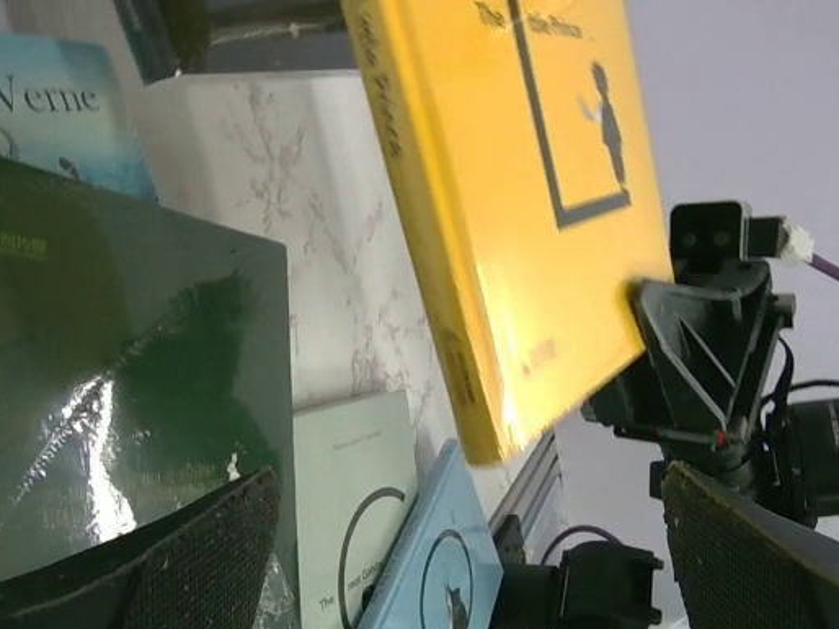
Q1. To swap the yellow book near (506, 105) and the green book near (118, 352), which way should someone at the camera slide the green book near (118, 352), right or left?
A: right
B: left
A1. A

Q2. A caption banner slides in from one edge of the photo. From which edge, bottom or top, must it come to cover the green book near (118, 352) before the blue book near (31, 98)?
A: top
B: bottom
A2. B

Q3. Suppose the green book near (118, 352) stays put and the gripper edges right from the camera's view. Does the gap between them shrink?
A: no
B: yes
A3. A

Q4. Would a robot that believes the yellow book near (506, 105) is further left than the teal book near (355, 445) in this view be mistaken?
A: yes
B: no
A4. A

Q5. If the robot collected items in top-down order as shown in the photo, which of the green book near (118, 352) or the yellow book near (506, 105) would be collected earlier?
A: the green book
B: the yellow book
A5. B

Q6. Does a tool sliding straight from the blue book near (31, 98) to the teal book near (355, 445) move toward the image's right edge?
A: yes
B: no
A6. A

